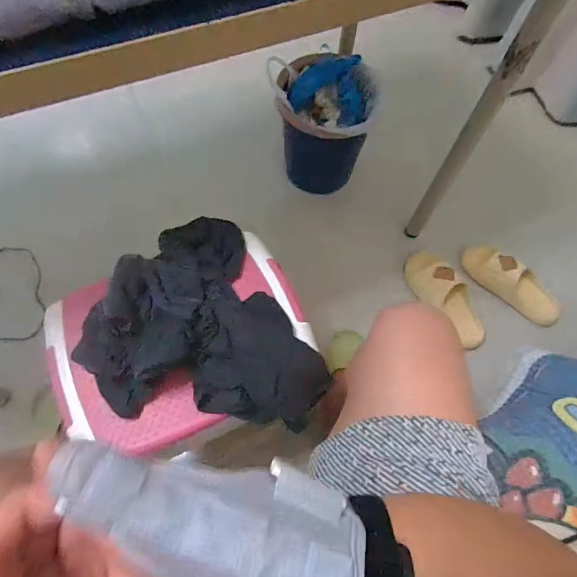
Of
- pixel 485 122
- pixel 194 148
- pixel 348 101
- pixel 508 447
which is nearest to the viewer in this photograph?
pixel 508 447

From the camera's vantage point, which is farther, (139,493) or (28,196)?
(28,196)

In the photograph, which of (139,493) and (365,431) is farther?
(365,431)

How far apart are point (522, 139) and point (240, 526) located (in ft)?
5.52

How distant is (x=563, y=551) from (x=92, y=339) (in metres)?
0.45

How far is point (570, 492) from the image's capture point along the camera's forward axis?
18.53 inches

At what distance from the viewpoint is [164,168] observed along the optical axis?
130.4cm

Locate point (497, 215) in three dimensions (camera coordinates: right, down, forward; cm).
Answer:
(83.4, -29.4, 159.4)

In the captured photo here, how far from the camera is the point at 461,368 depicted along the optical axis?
47.3 cm

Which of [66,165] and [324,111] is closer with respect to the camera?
[324,111]

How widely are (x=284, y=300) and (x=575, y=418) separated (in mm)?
410

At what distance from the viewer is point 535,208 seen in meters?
1.47

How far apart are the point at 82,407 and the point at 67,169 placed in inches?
35.83

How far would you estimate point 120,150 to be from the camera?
1.19 metres

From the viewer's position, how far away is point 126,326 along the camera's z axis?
43.9cm

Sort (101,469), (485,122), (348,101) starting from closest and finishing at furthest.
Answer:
(101,469), (485,122), (348,101)

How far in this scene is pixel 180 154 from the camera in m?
1.29

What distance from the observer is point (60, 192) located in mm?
1146

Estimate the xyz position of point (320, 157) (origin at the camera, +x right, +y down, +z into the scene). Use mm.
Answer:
(88, -360, 1087)

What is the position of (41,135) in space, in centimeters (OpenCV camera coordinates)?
(-66.1, -40.9, 105.0)

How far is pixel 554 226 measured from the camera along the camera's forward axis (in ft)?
4.65

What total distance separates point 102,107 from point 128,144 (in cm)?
12.1

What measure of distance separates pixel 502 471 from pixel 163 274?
479 mm
